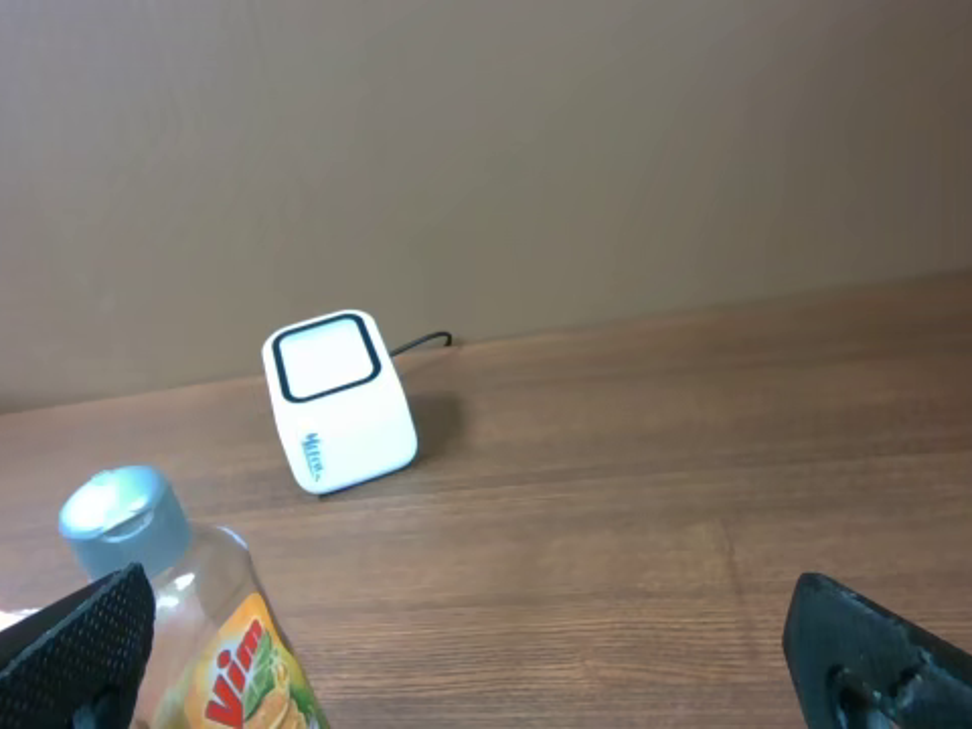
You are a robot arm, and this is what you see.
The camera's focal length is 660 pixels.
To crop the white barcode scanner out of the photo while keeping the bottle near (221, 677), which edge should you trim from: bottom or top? top
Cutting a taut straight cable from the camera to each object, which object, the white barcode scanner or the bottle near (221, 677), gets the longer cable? the white barcode scanner
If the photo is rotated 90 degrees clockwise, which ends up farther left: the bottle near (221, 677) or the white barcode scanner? the bottle
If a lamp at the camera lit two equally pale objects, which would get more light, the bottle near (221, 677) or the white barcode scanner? the bottle
